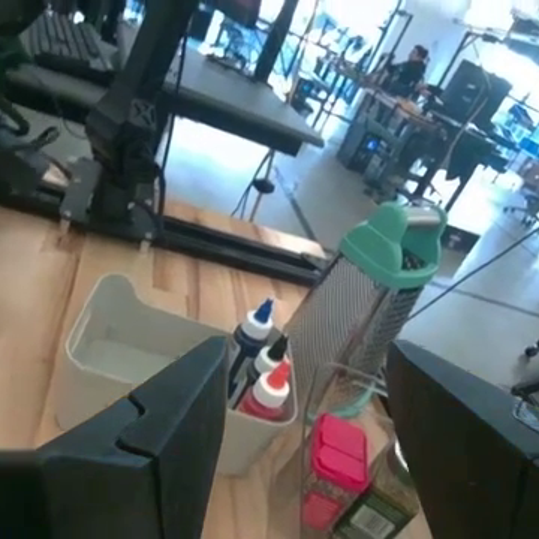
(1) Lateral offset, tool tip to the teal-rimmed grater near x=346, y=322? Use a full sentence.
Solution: For the fingers to line up with the teal-rimmed grater near x=346, y=322, the hand should shift 6 centimeters to the right.
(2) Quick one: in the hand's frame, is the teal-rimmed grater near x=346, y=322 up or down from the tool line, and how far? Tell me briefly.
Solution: It's 17 centimeters down in the gripper's frame.
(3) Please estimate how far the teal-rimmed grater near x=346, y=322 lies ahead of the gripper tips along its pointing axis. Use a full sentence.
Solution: Ignoring sideways offset, the teal-rimmed grater near x=346, y=322 is ahead of the fingertips along the approach axis by 35 centimeters.
